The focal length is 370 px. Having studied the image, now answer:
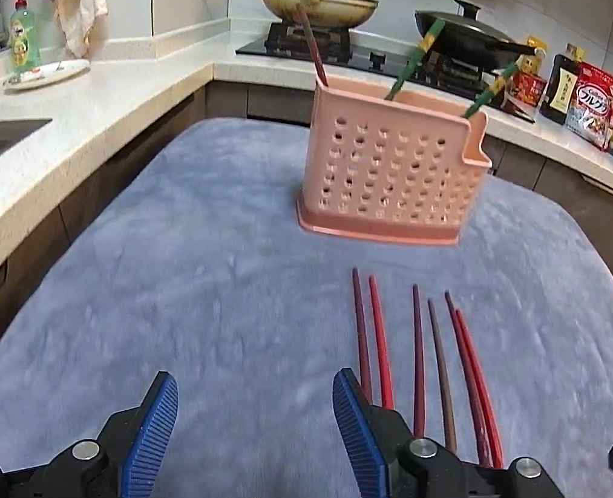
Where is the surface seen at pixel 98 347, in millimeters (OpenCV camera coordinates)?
(-148, 70, 231)

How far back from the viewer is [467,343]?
29.3 centimetres

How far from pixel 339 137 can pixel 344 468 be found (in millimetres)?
260

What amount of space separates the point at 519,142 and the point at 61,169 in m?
0.860

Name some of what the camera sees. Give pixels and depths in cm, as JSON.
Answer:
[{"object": "pink perforated holder", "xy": [391, 170], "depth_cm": 33.3}, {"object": "blue-grey plush table", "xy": [190, 262], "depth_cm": 31.2}]

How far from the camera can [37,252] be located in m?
0.313

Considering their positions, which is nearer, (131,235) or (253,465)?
(253,465)

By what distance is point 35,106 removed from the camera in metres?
0.461

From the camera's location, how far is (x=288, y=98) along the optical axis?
0.756 metres

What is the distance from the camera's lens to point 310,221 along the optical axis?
0.376 m

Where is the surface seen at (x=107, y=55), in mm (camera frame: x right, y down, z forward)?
(-439, -464, 692)

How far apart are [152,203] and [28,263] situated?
148 millimetres

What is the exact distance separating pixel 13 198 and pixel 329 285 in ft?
0.990

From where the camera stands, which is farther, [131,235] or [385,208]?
[385,208]

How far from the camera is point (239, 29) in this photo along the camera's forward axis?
1.157 m

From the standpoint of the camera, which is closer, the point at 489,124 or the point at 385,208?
the point at 385,208

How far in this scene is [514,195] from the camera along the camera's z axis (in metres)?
0.558

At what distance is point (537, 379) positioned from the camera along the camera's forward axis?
0.276 metres
